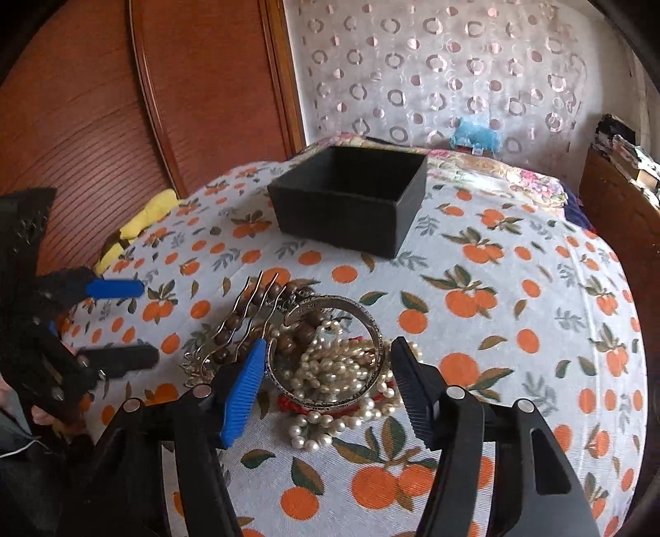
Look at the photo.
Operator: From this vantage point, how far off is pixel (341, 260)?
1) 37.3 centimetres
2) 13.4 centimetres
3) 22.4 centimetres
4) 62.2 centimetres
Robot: 3) 22.4 centimetres
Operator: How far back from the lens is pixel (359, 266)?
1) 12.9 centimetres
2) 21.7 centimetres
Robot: 2) 21.7 centimetres
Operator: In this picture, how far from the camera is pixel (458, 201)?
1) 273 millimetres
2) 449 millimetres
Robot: 1) 273 millimetres
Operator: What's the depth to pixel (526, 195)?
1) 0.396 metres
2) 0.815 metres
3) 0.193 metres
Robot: 2) 0.815 metres
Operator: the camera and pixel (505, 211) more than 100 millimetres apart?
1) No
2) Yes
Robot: 2) Yes
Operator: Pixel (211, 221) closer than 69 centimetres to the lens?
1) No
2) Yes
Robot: 2) Yes
